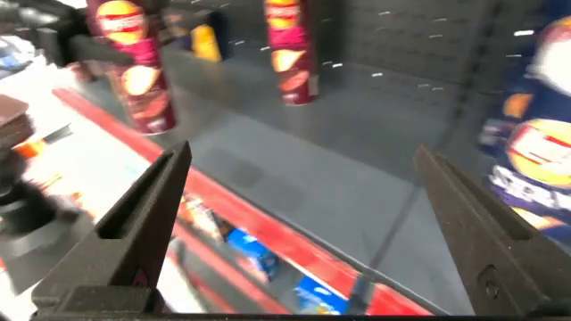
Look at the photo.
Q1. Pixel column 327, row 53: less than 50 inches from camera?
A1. yes

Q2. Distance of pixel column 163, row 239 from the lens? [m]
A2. Pixel column 163, row 239 has a depth from the camera of 0.094 metres.

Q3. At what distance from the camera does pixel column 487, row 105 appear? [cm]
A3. The depth of pixel column 487, row 105 is 40.3 centimetres.

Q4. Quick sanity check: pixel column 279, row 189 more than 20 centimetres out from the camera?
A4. yes

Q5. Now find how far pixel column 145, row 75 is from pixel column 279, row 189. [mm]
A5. distance from pixel column 279, row 189 to pixel column 145, row 75 is roughly 244 millimetres

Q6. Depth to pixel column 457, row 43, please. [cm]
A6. From where the picture was taken, pixel column 457, row 43 is about 38.6 centimetres away.

